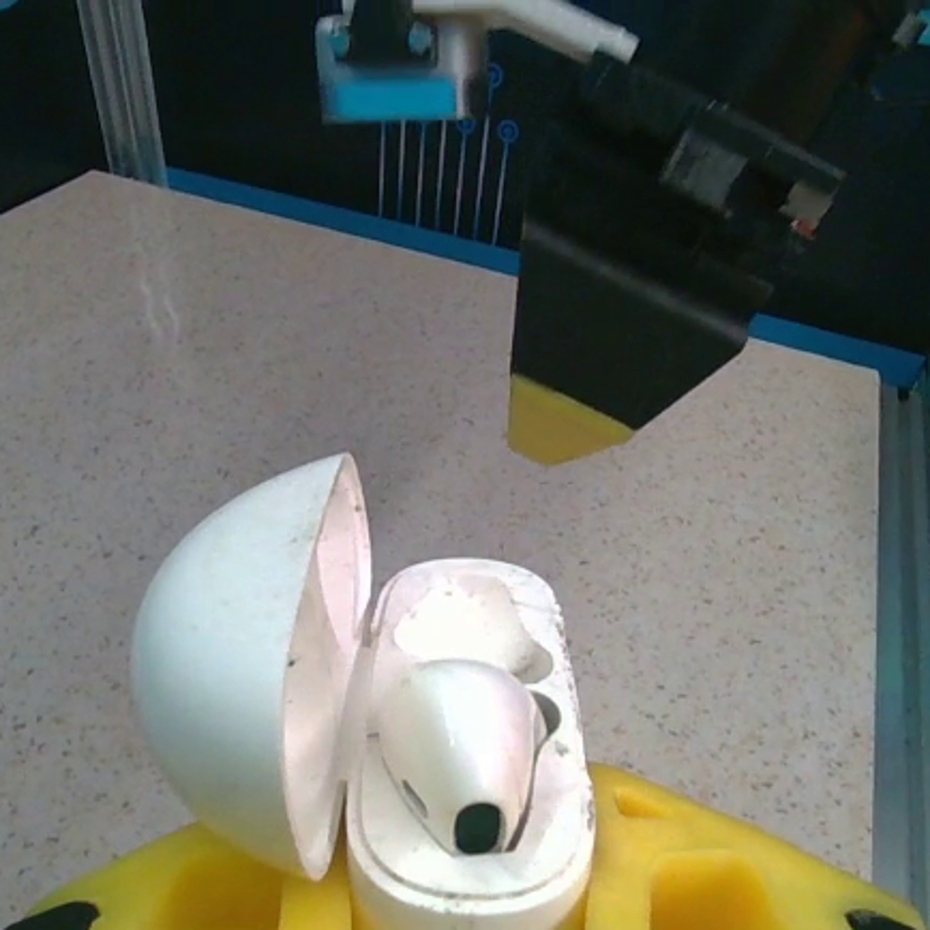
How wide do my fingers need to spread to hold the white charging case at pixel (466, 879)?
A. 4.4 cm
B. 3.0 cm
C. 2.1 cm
A. 4.4 cm
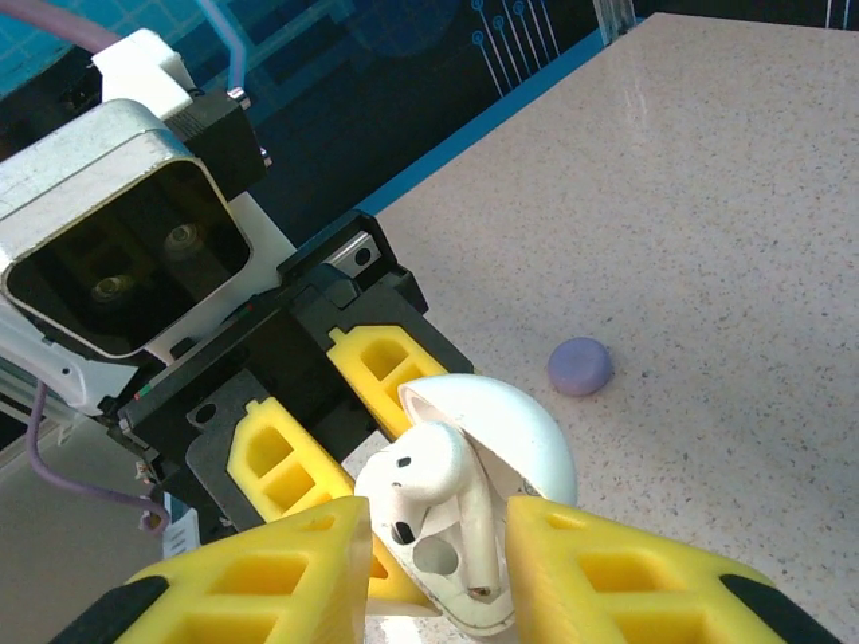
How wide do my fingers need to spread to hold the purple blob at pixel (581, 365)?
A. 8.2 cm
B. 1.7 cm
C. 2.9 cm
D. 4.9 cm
D. 4.9 cm
